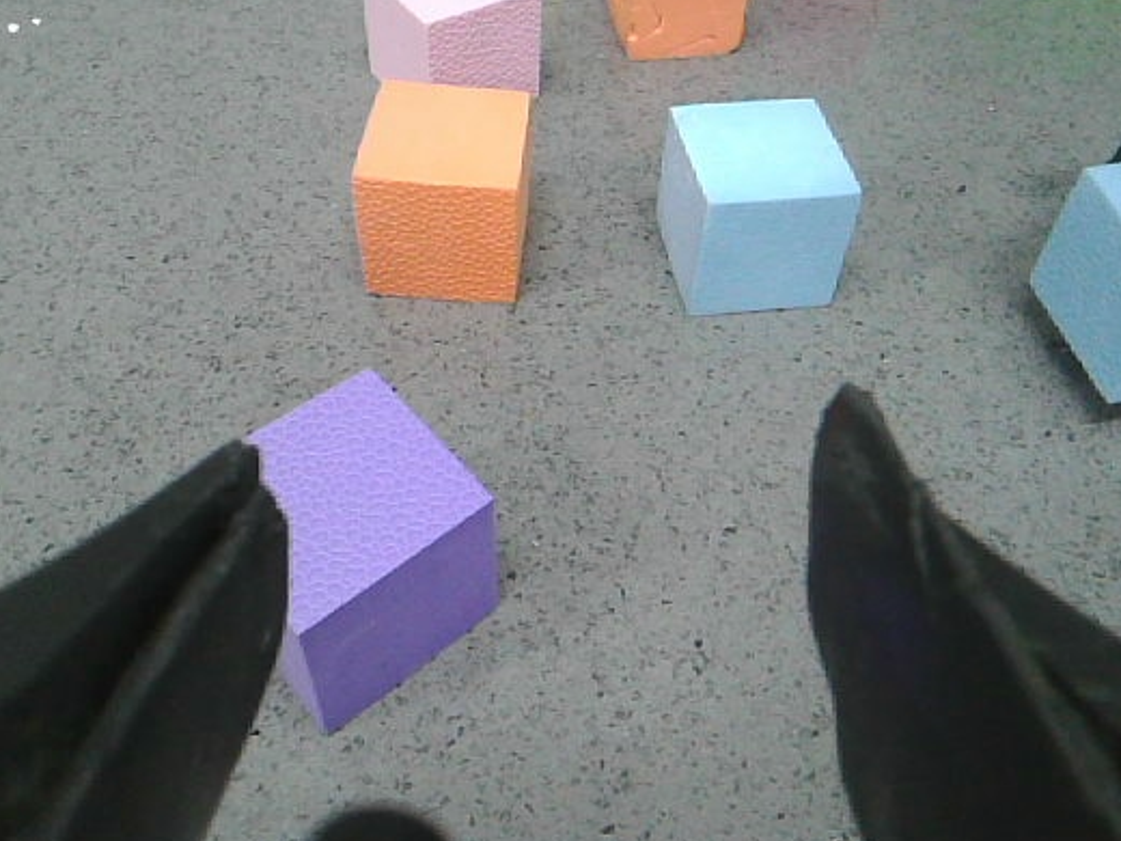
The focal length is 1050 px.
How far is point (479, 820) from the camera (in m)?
0.280
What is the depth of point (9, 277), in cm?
41.1
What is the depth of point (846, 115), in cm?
51.4
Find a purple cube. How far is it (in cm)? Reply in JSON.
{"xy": [393, 531], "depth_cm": 27.2}
